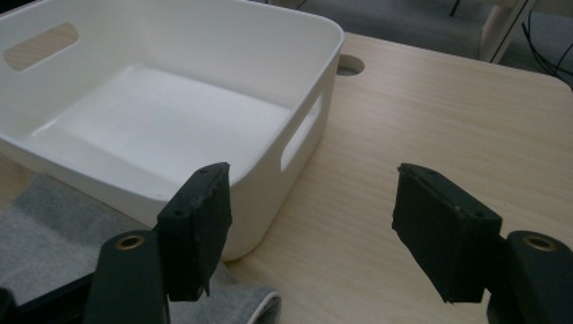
distance camera the surface at (x=464, y=232)
(Unit: millimeters) Leave out the unit.
Answer: 67
distance camera the surface at (x=556, y=99)
(Unit: millimeters) Leave out the unit.
Answer: 320
distance camera the surface at (x=39, y=146)
(Unit: millimeters) Leave out the unit.
Answer: 279
